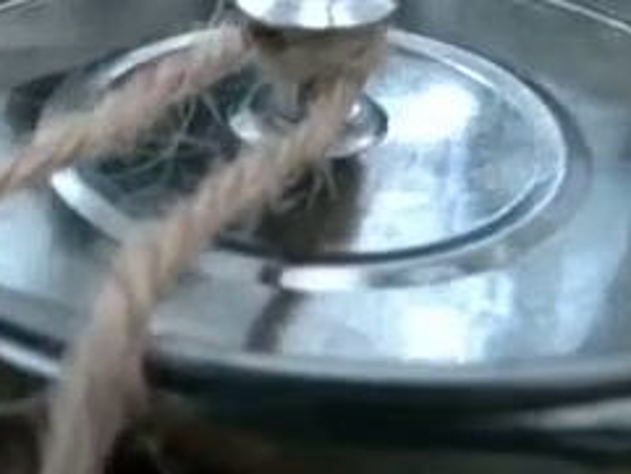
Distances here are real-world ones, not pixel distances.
The estimated distance from pixel (496, 216) to pixel (407, 257) is 14 millimeters.
The straight-line distance between pixel (14, 85) and pixel (294, 74) is 43 millimeters.
The direct distance between pixel (320, 85) and pixel (425, 386) works out to 57 millimeters.
The range from the camera to pixel (490, 456) is 58 millimeters.
From the lens, pixel (496, 216) is about 105 millimeters away.
In the comparison between pixel (425, 386) and pixel (407, 257), the closer to the camera is pixel (425, 386).
Relative to the camera, pixel (294, 74) sits at a depth of 104 millimeters.
